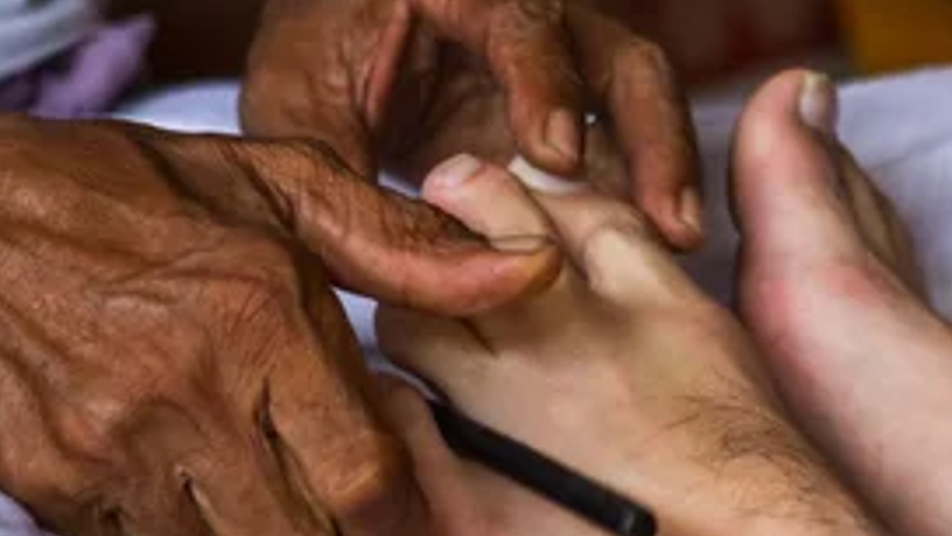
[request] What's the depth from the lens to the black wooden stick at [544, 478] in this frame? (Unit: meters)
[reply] 1.013 m
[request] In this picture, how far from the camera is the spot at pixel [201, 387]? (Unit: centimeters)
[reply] 95.7 cm
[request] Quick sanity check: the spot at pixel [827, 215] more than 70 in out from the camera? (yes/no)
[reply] no
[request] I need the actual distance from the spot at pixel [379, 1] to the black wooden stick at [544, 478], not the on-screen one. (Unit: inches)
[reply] 7.2 in
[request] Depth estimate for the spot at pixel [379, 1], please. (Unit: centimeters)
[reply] 114.2 cm
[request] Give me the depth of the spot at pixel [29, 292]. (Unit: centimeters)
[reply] 96.3 cm
